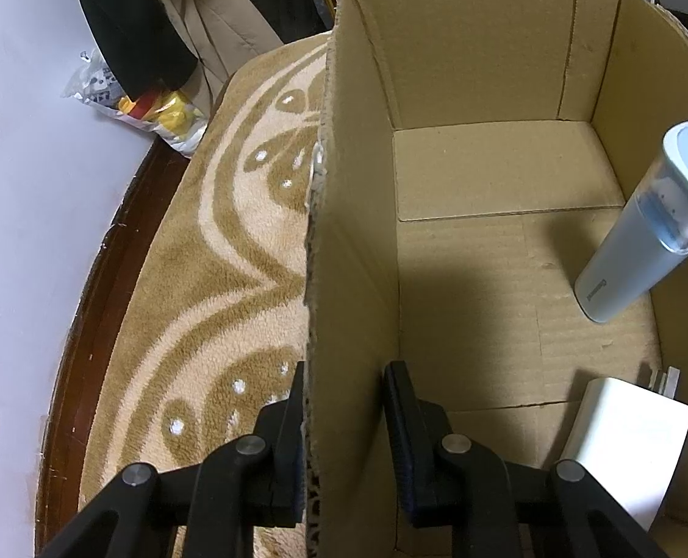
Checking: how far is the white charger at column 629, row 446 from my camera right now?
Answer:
0.100 meters
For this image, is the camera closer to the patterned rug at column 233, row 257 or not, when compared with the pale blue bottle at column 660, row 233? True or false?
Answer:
false
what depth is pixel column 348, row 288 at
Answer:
0.099 meters
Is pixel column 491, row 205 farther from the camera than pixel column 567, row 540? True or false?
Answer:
true
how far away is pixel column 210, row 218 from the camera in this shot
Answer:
0.283 meters
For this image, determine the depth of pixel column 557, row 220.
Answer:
0.174 meters
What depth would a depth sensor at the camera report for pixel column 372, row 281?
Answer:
0.129 meters
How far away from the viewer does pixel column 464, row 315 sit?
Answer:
0.170 meters
